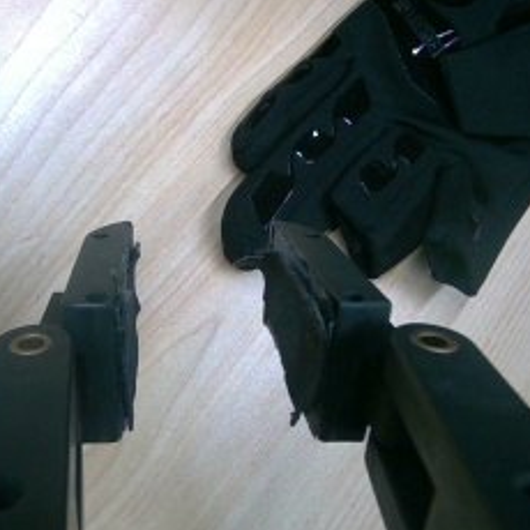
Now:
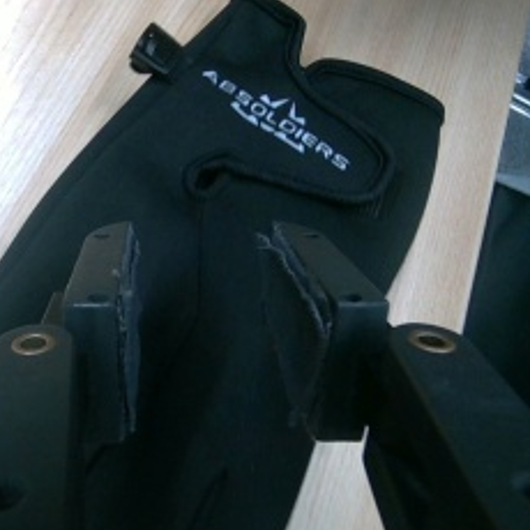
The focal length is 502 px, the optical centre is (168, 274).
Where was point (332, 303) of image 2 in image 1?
on the gripper
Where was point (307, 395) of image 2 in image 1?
on the gripper
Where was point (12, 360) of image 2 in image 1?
on the gripper
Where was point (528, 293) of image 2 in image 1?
out of view
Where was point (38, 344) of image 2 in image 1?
on the gripper
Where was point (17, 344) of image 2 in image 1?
on the gripper
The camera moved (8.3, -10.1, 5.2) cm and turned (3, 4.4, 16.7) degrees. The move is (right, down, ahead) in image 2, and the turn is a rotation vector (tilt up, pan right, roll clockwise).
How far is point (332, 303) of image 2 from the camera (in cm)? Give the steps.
Same point in image 1: it moves with the camera, so can't triangulate
Depth by eye ≈ 8.0 cm
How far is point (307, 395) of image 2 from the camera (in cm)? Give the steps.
Same point in image 1: it moves with the camera, so can't triangulate
Depth by eye ≈ 8.8 cm
